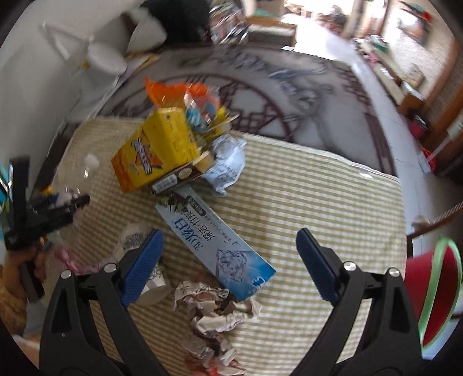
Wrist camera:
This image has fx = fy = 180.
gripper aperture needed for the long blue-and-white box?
0.047 metres
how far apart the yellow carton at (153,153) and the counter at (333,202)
0.237 metres
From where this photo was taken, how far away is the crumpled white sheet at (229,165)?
0.210 metres
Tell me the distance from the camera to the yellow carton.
0.165 metres
